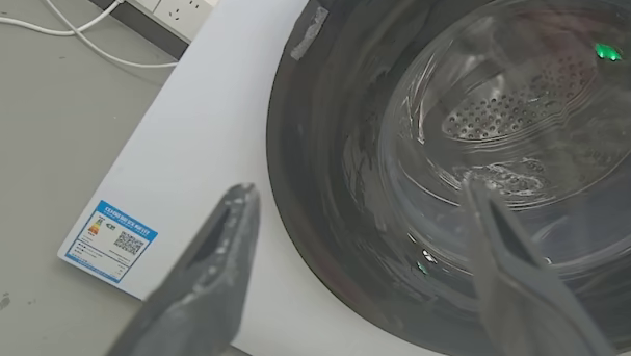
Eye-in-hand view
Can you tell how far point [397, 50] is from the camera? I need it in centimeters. Around 40.5 centimeters.
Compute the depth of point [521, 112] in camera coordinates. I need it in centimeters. Around 46.7 centimeters.
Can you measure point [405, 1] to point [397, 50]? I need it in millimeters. Around 43 millimeters.
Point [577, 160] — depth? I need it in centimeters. Around 48.4 centimeters.
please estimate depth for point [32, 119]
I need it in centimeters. Around 79.4 centimeters.
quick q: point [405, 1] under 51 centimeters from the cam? Yep.
